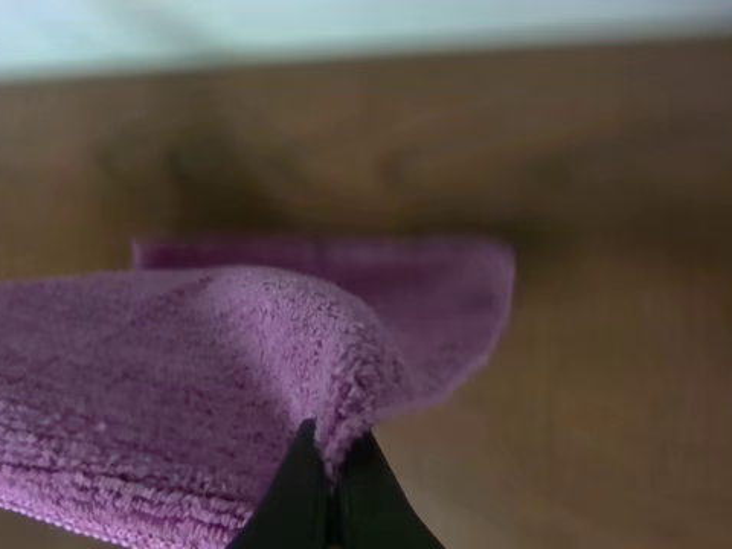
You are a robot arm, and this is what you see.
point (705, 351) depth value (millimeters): 268
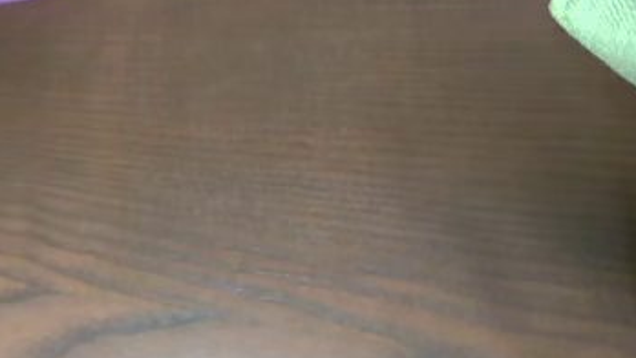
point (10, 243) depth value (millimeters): 287
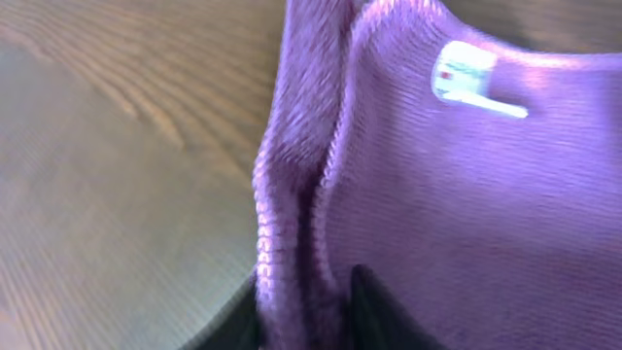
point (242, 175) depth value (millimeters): 193
